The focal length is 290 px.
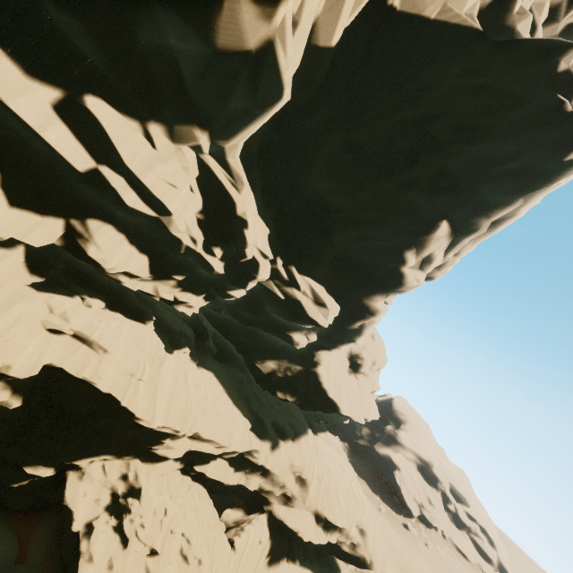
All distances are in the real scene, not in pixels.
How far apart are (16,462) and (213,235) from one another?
12.3 m

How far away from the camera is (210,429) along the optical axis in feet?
56.1

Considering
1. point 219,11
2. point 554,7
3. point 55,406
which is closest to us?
point 219,11

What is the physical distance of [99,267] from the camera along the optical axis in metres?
9.56

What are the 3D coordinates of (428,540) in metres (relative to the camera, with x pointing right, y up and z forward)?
(26.81, -47.95, 54.12)

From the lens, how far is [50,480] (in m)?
13.1

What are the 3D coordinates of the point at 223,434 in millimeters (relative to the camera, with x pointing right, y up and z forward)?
(-3945, -9261, 17906)

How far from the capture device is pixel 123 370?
11547 mm

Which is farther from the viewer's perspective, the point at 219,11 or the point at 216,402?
the point at 216,402

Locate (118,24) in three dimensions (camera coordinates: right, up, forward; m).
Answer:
(-3.41, 5.32, 5.82)

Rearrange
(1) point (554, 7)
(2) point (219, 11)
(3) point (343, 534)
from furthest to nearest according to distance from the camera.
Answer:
(3) point (343, 534), (1) point (554, 7), (2) point (219, 11)

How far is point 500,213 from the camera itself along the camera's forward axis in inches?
861

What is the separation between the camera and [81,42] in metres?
6.03

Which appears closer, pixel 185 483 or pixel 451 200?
pixel 185 483

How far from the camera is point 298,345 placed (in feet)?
79.6

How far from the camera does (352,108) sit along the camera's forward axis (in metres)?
15.5

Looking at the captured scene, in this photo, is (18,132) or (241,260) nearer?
(18,132)

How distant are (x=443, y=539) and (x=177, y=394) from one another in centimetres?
7249

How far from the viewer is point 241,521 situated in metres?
20.9

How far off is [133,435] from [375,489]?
64.0 m

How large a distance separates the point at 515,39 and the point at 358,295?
17201 mm

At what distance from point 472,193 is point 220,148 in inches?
708

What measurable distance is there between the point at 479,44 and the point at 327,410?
26.4 metres
